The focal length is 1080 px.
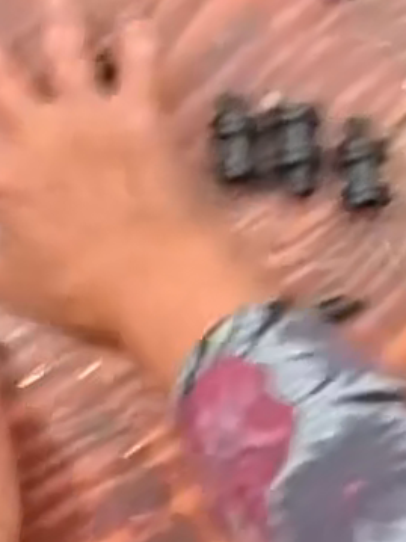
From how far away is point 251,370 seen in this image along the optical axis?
0.342 m

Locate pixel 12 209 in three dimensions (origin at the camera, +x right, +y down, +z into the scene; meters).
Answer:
(-0.075, -0.024, 0.427)

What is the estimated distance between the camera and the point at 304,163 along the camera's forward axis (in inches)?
18.24

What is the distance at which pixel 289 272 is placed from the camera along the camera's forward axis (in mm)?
474

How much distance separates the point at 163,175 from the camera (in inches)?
16.84

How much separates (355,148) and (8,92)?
0.480 ft

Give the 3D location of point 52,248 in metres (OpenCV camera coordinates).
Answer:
(-0.058, -0.009, 0.417)

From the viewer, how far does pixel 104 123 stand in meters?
0.438

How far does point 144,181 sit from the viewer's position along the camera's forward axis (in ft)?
1.398

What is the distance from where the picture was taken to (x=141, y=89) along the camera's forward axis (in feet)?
1.462

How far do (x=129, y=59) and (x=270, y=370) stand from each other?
170 mm

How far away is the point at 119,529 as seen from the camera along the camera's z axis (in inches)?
18.66

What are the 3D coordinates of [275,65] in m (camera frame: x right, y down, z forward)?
(0.031, -0.089, 0.484)

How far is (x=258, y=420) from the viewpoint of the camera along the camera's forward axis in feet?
1.078

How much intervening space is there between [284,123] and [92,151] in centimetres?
8.7
